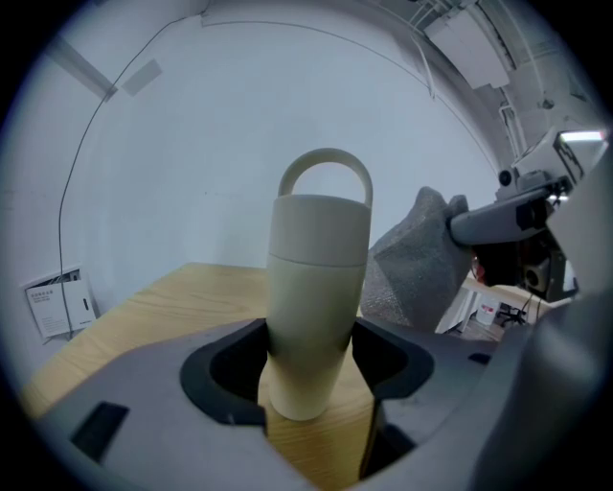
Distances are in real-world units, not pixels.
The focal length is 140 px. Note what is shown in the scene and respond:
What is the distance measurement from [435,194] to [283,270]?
0.140 meters

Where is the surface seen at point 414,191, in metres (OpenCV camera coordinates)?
(0.529, -0.270, 0.594)

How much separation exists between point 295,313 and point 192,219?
53.7cm

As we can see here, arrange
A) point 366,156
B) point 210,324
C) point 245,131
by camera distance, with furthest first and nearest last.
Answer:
point 366,156 → point 245,131 → point 210,324

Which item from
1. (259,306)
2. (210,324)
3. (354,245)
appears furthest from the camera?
(259,306)

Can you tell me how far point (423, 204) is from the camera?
0.105 metres

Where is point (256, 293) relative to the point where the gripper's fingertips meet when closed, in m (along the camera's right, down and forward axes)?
(-0.127, 0.059, 0.205)

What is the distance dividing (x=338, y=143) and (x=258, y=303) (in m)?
0.597

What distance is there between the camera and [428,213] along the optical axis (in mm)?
97

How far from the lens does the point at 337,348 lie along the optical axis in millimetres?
68

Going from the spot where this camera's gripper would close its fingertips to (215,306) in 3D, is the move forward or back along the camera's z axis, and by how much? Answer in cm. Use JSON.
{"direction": "forward", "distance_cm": 12.5}

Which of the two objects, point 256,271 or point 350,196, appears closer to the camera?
point 256,271

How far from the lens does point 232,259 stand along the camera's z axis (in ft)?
1.532

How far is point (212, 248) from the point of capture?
0.445 meters

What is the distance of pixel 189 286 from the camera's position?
0.282 m

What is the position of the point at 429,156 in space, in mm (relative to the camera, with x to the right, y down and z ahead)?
(694, -506, 595)

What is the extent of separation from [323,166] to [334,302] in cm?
53.0

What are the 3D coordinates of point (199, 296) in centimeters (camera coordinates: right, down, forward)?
(-22.6, 10.8, 25.3)

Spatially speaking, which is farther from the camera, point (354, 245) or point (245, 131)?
point (245, 131)

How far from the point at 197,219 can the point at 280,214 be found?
509 mm

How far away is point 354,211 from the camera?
2.38 inches

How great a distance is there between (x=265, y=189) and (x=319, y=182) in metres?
0.190

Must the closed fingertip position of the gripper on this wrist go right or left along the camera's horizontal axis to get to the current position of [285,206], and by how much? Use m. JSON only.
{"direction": "left", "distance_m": 0.018}

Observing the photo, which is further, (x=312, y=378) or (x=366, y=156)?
(x=366, y=156)

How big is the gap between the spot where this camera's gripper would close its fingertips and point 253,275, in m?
0.355

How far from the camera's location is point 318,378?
0.070 metres

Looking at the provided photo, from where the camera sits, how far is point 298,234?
0.060m
